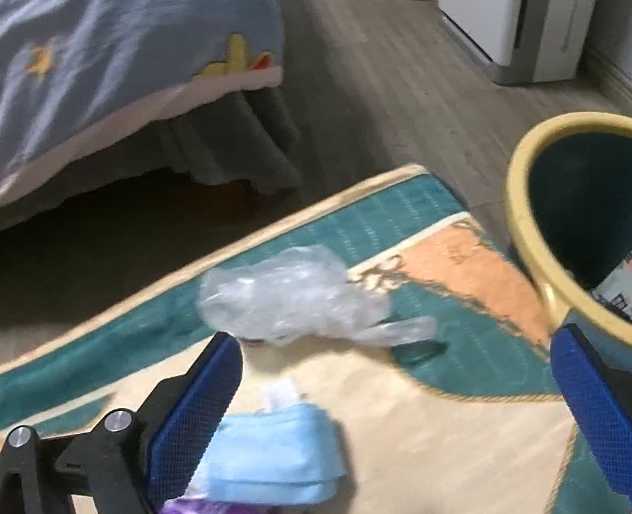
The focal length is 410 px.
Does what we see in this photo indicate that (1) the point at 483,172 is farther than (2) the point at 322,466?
Yes

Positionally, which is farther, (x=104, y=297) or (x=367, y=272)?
(x=104, y=297)

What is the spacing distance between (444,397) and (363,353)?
5.9cm

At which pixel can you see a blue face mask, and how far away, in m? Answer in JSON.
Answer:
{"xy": [272, 459], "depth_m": 0.192}

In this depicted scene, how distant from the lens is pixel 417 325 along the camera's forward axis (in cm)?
23.2

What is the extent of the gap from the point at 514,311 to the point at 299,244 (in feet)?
0.537

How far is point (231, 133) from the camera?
1.601 feet

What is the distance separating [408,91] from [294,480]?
789 millimetres

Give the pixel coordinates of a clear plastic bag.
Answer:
[291, 296]

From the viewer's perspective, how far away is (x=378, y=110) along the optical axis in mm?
763

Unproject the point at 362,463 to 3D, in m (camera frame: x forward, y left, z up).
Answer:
(0.219, -0.022, -0.124)

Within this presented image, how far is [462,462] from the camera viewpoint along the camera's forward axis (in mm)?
207

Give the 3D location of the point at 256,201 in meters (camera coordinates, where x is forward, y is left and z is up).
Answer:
(0.667, 0.101, 0.090)

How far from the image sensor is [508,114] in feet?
2.334

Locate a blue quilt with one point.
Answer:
(69, 20)

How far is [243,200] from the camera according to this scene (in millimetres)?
654

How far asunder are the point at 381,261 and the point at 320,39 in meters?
0.908

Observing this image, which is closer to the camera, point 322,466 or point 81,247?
point 322,466

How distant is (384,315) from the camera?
0.241 metres

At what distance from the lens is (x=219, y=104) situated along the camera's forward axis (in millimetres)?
452
